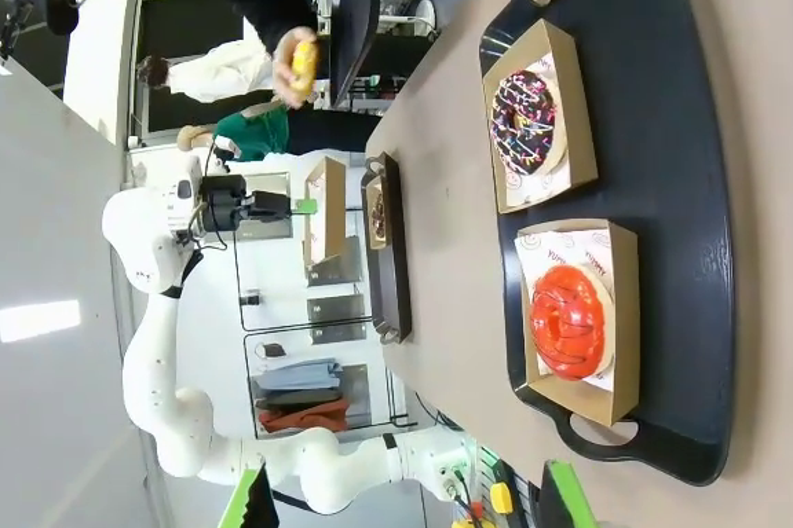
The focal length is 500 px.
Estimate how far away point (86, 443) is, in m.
2.915
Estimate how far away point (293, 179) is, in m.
4.379
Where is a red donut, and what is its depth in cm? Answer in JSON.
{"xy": [573, 318], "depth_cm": 34.8}
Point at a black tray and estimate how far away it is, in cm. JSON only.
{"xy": [388, 274], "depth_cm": 100.9}
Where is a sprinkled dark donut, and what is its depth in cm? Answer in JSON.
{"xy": [523, 109], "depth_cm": 36.9}
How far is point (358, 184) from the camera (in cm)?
439.4
